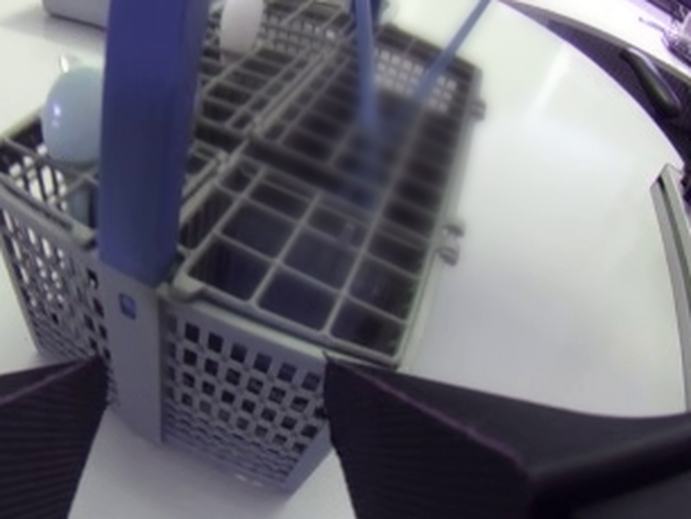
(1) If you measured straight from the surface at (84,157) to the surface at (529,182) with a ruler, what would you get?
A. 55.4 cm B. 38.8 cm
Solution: B. 38.8 cm
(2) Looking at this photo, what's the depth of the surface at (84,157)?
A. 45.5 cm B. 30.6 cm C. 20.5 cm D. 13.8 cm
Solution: D. 13.8 cm
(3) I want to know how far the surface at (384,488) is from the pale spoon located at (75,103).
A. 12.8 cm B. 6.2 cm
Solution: A. 12.8 cm
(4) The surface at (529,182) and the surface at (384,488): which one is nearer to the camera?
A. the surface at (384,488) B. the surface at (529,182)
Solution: A. the surface at (384,488)
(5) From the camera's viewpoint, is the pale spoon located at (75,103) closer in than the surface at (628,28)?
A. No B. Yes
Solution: B. Yes
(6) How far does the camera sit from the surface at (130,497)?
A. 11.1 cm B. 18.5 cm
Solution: B. 18.5 cm
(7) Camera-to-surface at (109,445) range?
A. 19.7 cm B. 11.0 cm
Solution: A. 19.7 cm
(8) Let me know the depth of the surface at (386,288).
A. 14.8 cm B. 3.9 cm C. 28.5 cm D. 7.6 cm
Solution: A. 14.8 cm
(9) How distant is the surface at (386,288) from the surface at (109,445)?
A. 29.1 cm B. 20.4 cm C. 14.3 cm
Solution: C. 14.3 cm
